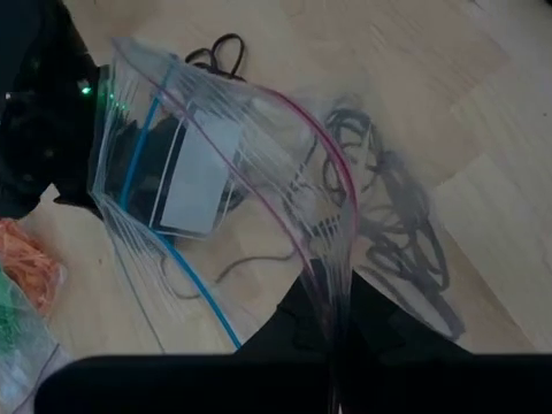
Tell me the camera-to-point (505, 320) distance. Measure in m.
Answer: 0.191 m
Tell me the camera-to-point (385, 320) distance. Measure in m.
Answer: 0.067 m
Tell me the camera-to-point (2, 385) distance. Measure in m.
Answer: 0.419 m
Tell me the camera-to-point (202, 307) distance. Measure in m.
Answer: 0.296 m
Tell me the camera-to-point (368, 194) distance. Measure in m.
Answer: 0.238 m
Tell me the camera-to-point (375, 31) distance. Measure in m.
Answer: 0.248 m
